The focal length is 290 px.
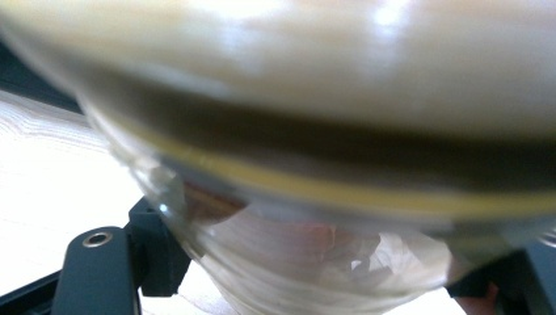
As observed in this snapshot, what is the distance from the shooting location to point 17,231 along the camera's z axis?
0.169 meters

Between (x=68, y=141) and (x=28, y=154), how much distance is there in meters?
0.026

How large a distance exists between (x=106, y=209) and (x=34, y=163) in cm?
6.9

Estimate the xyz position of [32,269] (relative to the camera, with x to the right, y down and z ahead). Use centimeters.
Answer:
(-13.6, 6.2, 15.7)

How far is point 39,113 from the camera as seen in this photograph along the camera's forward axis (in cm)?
22.0

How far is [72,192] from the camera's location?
18.4cm

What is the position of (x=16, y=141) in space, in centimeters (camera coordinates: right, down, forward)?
(-19.0, -1.2, 20.6)

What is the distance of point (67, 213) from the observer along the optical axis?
17.6 cm

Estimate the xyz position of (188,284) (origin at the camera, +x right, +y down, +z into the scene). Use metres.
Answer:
(-0.048, 0.069, 0.155)

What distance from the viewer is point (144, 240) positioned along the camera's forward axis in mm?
67

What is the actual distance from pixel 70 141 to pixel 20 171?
0.114 ft

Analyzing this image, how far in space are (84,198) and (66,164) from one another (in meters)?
0.034

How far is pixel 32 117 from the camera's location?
218 millimetres

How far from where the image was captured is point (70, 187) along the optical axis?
186 mm

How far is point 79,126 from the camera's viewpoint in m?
0.214

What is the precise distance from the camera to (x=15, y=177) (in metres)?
0.189
